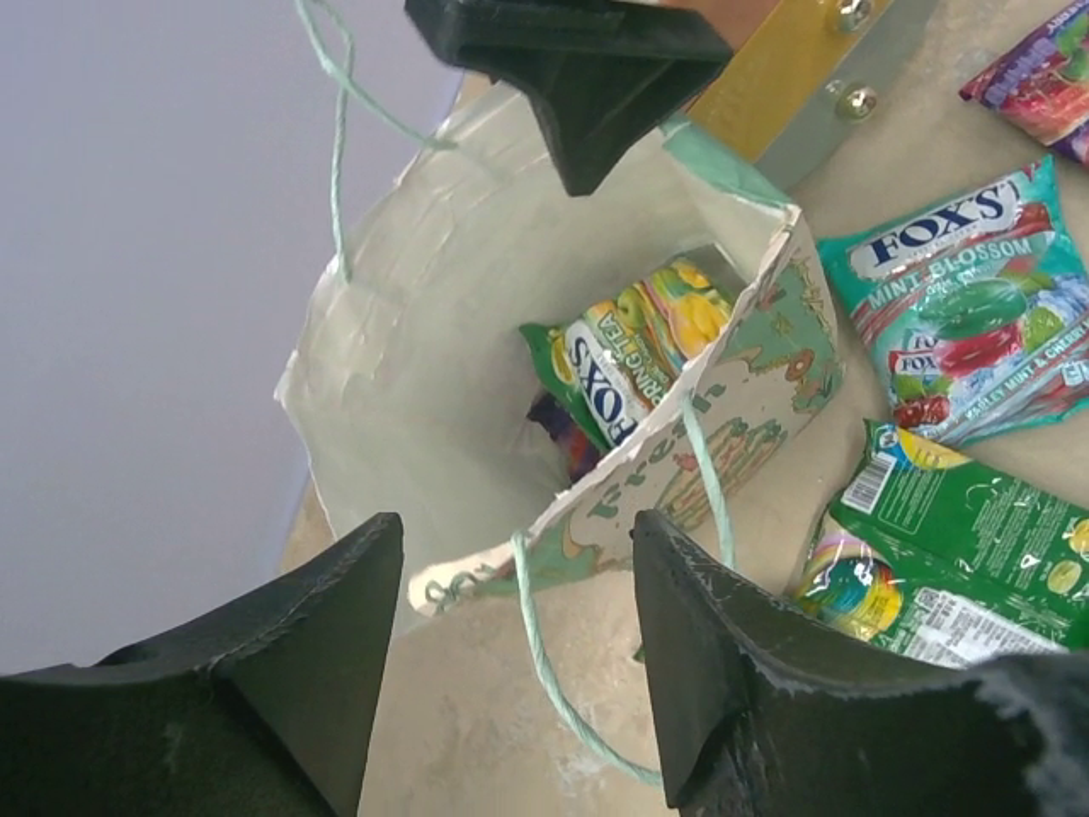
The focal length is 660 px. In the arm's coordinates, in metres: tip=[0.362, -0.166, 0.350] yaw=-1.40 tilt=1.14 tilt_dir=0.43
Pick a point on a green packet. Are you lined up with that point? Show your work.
Green packet: pixel (946, 562)
Spot straight below the gripper: (781, 559)
Offset right in the picture ~ 0.093 m
Offset up in the picture ~ -0.005 m
Picture right, in the arm's axes = (cos(yaw), sin(yaw)) = (cos(-1.40), sin(-1.40)) = (0.170, -0.985)
Picture up, in the arm's axes = (-sin(yaw), cos(yaw)) = (0.985, 0.170)
Move = offset right * picture right + offset up * picture up = 0.093 * (0.170, -0.985) + (-0.005) * (0.985, 0.170) = (0.011, -0.092) m
Target = tip + move = (0.362, -0.166) + (0.011, -0.092) = (0.373, -0.258) m
Length of the move = sqrt(0.011**2 + (-0.092)**2) = 0.093 m
Lined up (within 0.02 m)? 0.093 >= 0.02, so no
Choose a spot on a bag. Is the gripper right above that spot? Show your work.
Bag: pixel (410, 387)
Spot straight below the gripper: (781, 559)
Offset right in the picture ~ -0.158 m
Offset up in the picture ~ 0.091 m
Picture right, in the arm's axes = (cos(yaw), sin(yaw)) = (cos(-1.40), sin(-1.40)) = (0.170, -0.985)
Picture up, in the arm's axes = (-sin(yaw), cos(yaw)) = (0.985, 0.170)
Move = offset right * picture right + offset up * picture up = -0.158 * (0.170, -0.985) + 0.091 * (0.985, 0.170) = (0.063, 0.171) m
Target = tip + move = (0.362, -0.166) + (0.063, 0.171) = (0.425, 0.005) m
Length of the move = sqrt(0.063**2 + 0.171**2) = 0.182 m
Lined up (within 0.02 m)? 0.182 >= 0.02, so no
